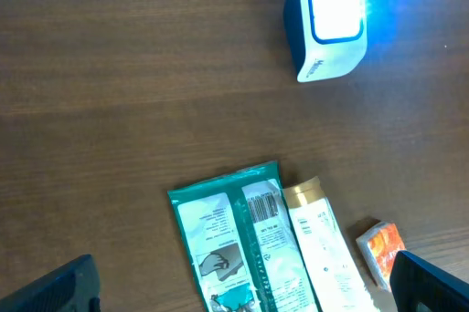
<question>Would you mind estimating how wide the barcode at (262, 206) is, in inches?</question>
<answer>1.3 in.</answer>
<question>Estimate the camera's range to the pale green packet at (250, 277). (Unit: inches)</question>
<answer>13.8 in.</answer>
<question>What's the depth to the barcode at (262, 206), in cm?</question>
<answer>37.2 cm.</answer>
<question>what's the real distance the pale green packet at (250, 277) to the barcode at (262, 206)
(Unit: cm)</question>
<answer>8.6 cm.</answer>
